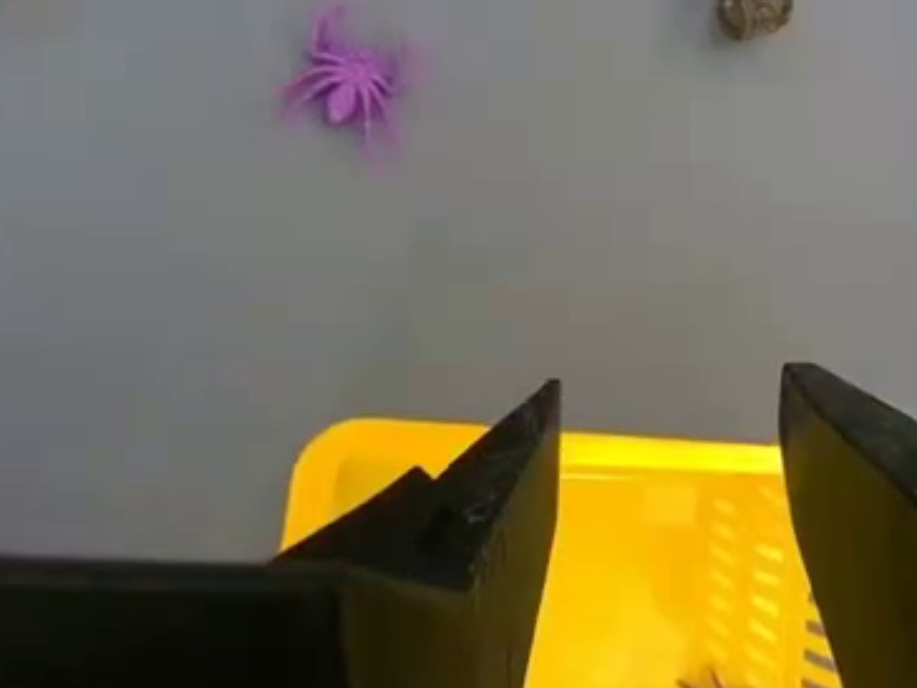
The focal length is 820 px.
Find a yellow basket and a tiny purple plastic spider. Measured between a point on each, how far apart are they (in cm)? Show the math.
Yellow basket: at (678, 606), depth: about 19.7 cm
Tiny purple plastic spider: at (353, 76), depth: about 16.7 cm
Difference in the image plane: about 14.0 cm
Depth difference = 19.7 - 16.7 = 3.0 cm
Total distance = sqrt(difference in the image plane^2 + depth difference^2) = sqrt(14.0^2 + 3.0^2) = 14.3 cm
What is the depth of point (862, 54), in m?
0.240
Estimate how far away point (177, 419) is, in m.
0.151
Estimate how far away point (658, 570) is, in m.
0.196
